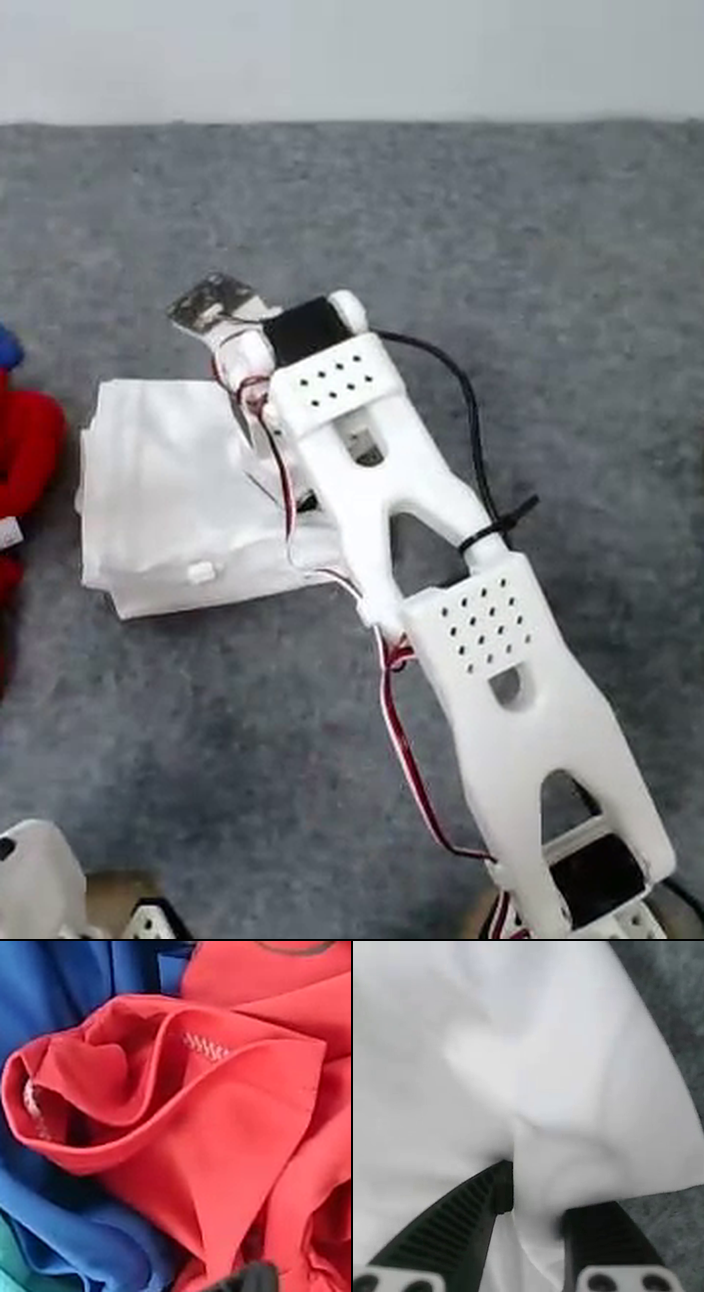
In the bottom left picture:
What's the camera's distance to the spot at <222, 1169>? (Unit: m) Tell me briefly.
=> Depth: 0.202 m.
How far is the spot at <329, 1145> from the spot at <85, 1116>? (Unit: m) Tell me briefly.
=> Around 0.065 m.
Along the viewing direction, how far away is the spot at <286, 1175>? (Unit: m) Tell me briefly.
=> 0.194 m from the camera.
Guess how far the spot at <85, 1116> is from the lens. (Unit: m) Tell me briefly.
=> 0.214 m or so.
